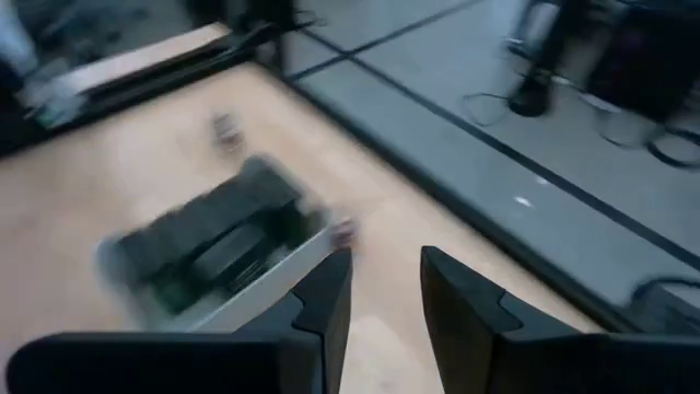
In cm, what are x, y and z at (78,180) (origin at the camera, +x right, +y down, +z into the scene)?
(-37.6, -2.7, 48.1)

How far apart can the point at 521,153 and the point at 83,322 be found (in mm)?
1861

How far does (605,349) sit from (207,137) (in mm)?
570

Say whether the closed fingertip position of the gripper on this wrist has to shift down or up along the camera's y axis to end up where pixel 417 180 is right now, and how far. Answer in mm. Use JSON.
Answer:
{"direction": "up", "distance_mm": 44}

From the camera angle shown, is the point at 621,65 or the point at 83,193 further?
the point at 621,65

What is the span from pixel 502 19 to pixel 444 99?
121.7 cm

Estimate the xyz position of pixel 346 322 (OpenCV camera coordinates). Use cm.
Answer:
(-0.2, 3.0, 8.7)

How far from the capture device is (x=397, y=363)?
13.16 inches

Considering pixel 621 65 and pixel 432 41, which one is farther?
pixel 432 41

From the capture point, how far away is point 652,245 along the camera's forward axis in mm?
1439

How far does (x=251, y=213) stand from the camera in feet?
1.110

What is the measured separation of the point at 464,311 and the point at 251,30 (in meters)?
0.714

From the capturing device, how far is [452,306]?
7.8 cm

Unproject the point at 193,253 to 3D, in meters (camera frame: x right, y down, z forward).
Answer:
(-0.143, 0.048, 0.316)

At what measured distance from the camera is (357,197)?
1.518 ft

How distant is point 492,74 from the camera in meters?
2.274

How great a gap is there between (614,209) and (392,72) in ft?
4.758

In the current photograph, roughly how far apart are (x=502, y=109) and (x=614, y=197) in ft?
2.439

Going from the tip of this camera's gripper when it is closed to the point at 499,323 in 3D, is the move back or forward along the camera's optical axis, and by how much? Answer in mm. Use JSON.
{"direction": "back", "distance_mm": 48}

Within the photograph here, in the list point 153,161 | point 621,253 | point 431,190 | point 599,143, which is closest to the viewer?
point 431,190

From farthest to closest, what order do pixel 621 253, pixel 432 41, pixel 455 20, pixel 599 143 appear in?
pixel 455 20
pixel 432 41
pixel 599 143
pixel 621 253

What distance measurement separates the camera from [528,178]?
1680 millimetres

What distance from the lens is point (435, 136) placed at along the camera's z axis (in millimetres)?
1879

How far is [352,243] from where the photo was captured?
40.3cm

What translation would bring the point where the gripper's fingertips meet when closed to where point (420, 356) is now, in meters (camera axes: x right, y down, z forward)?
(0.054, 0.131, 0.229)

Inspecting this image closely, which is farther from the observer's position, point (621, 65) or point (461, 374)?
point (621, 65)

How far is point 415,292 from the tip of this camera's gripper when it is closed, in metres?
0.288
